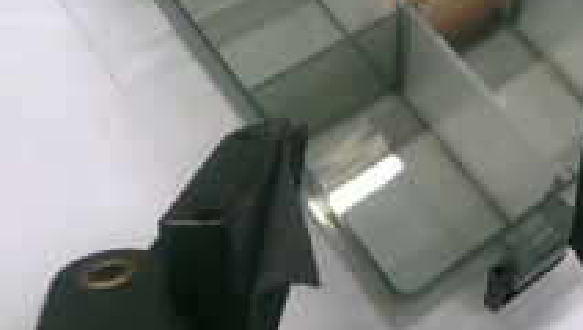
(1) Please report the distance between the lens and point (254, 42). I need it in millimeters. Tell me briefly.
Solution: Roughly 208 mm.
(2) Along the viewing direction, how far away is point (526, 28) (millimeters)? Tell me briefly.
Solution: About 192 mm.
(3) i need the depth for point (367, 218)
I need it in millimeters. Tell me briefly.
Solution: Roughly 174 mm.
(4) what depth is point (141, 136) at
I need it in millimeters. Tell me briefly.
Solution: Its depth is about 197 mm.
